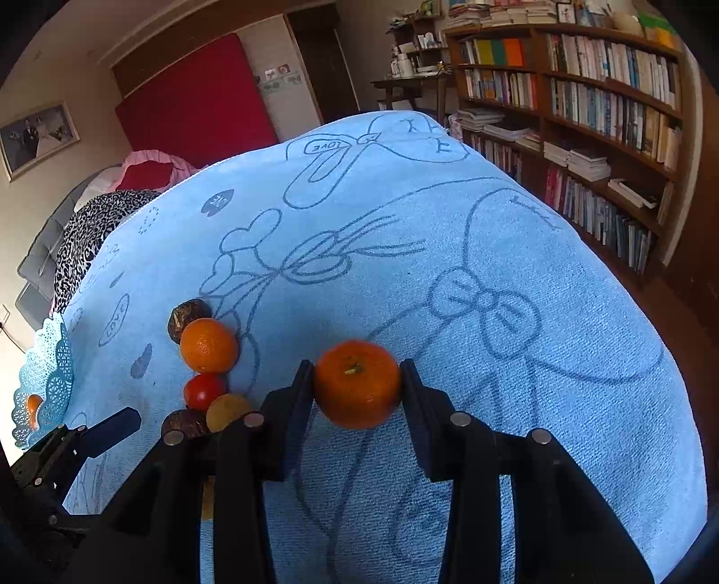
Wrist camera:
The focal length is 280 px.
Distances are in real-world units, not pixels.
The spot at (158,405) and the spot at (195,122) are 3.601 meters apart.
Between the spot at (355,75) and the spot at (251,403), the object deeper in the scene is the spot at (355,75).
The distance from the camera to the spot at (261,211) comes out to 0.299 meters.
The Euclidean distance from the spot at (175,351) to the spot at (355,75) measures 5.399 meters.
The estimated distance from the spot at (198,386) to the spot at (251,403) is 0.034 meters.
